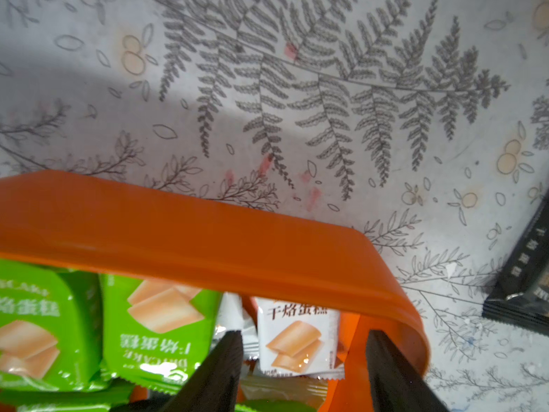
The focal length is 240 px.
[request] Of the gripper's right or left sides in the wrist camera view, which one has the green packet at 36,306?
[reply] left
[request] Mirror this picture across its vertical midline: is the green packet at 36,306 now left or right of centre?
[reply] right
